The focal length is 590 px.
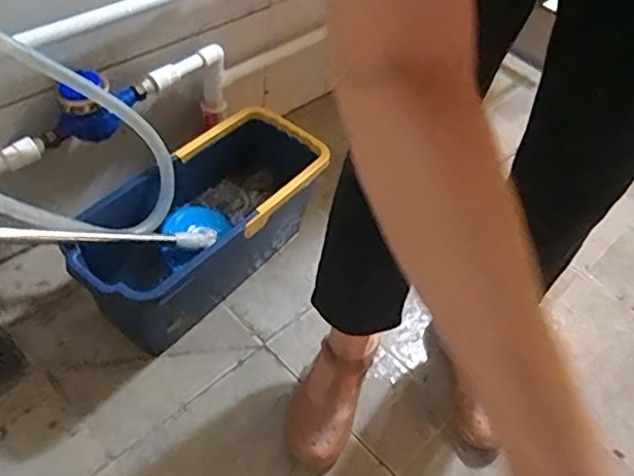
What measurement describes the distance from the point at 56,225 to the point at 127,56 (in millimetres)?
335

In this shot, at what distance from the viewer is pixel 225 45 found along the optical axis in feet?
3.694

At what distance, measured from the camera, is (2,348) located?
947 millimetres

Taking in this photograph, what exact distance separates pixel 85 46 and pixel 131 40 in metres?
0.108

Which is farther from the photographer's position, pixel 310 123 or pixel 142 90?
pixel 310 123

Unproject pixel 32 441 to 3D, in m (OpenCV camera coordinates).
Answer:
(-0.415, 0.296, 0.861)

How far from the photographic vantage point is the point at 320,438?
862 millimetres

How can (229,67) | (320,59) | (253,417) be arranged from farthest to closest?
1. (320,59)
2. (229,67)
3. (253,417)

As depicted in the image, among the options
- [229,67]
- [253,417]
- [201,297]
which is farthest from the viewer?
[229,67]

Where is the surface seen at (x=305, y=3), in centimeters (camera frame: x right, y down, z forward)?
(-2.4, -46.9, 118.3)

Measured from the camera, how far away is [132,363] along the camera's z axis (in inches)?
37.78

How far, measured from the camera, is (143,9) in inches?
34.79

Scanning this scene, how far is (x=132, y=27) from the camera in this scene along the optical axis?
90.9cm

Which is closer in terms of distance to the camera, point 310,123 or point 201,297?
point 201,297

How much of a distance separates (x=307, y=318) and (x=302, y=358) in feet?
0.250

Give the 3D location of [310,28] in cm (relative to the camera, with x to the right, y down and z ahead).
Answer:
(-1.4, -43.1, 121.4)

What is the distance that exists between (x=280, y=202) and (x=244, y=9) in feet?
1.324

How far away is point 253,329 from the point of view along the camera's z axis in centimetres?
102.0

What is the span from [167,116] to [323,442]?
654mm

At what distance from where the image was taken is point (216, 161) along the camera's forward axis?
1.083 metres

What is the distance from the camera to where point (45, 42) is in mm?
792

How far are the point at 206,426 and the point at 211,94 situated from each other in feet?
1.989

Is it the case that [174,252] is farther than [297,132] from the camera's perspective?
No
